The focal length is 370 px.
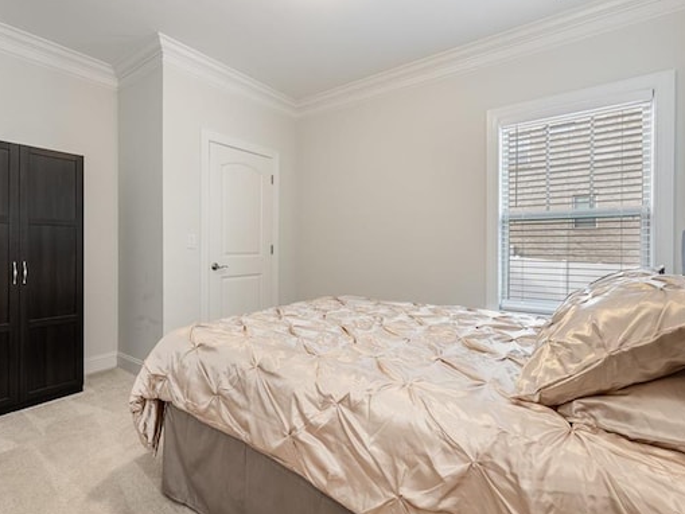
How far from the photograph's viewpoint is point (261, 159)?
392cm

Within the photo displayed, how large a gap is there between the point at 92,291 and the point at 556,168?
4.07m

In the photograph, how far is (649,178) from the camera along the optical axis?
2.58m

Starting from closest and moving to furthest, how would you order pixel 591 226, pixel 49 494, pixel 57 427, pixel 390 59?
pixel 49 494 < pixel 57 427 < pixel 591 226 < pixel 390 59

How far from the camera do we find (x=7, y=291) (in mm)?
2475

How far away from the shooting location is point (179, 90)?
10.1ft

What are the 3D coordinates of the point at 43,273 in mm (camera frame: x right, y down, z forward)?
(-2237, 124, 2671)

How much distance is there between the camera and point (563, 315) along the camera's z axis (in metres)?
1.21

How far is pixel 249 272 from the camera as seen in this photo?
151 inches

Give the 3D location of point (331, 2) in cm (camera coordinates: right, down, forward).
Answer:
(-8, -178, 252)

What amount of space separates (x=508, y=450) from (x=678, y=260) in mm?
2461

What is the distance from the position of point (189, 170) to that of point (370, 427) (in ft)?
9.39

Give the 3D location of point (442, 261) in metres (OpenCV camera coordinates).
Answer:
(0.88, 0.04, 3.35)

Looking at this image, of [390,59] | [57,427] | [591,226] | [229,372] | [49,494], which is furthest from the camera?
[390,59]

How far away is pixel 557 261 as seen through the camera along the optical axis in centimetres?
291

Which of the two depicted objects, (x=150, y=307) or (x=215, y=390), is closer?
(x=215, y=390)

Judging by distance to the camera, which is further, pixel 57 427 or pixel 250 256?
pixel 250 256

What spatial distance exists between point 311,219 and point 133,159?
6.20 feet

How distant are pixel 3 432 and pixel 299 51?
11.4ft

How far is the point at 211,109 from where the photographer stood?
3380mm

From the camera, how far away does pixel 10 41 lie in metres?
2.72

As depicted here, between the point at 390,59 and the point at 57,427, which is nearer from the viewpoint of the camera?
the point at 57,427

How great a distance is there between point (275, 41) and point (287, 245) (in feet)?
6.90
